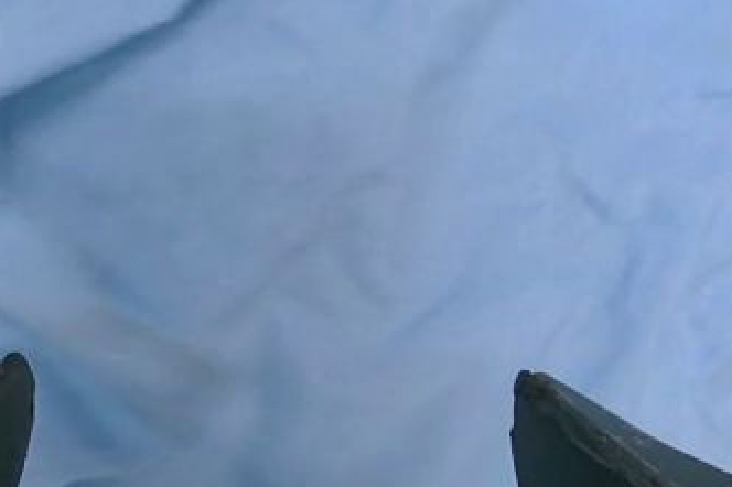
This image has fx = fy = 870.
<question>how far forward along the gripper's pointing direction is the blue cloth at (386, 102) relative to the finger tips
Answer in cm. No need to be exact. Format: JSON</question>
<answer>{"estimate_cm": 19}</answer>
<question>Which side would I find the blue cloth on relative to my fingers, left or right? Format: JSON</question>
<answer>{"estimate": "right"}</answer>
